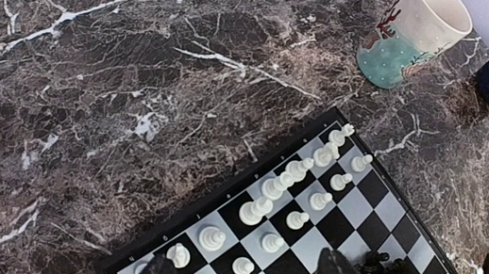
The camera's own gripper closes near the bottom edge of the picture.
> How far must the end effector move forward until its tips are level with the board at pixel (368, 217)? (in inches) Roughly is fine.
6
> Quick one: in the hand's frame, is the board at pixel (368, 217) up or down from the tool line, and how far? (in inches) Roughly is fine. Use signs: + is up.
-5
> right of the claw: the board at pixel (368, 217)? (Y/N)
Y
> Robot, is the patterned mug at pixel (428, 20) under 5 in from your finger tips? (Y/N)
N
